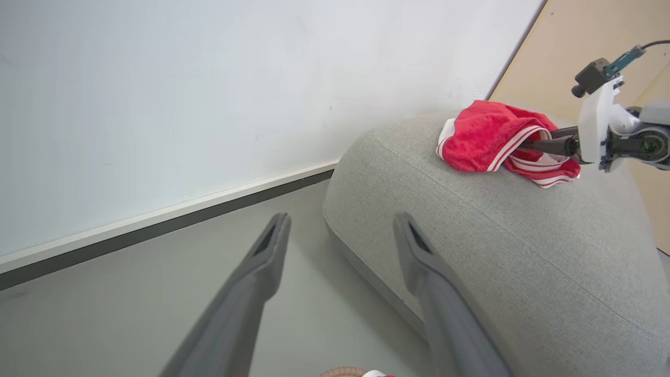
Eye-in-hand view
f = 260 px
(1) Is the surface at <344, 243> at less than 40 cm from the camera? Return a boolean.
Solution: False
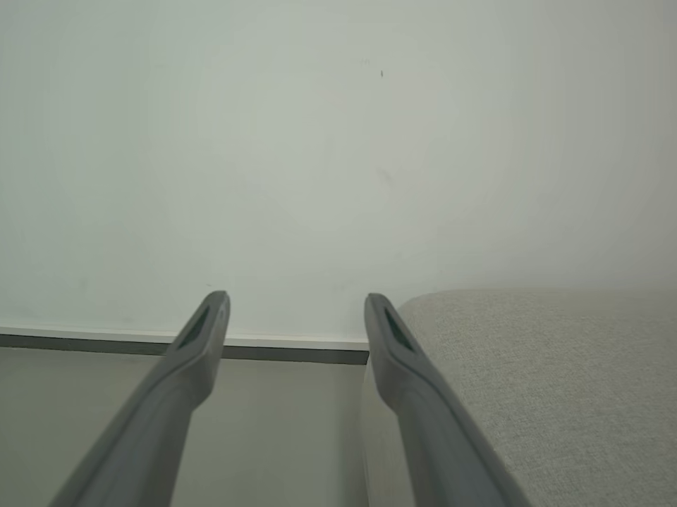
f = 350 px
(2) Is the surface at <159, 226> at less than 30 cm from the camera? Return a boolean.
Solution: False
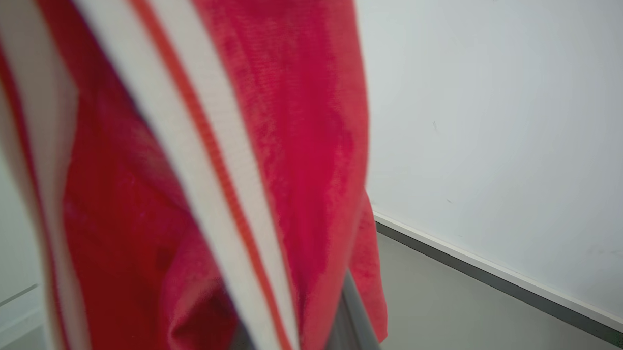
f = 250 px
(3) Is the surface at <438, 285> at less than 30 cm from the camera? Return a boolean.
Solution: False
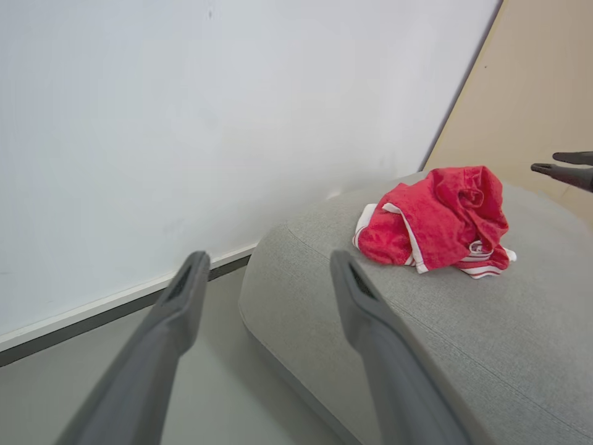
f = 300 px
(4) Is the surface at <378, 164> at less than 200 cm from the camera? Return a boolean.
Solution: True
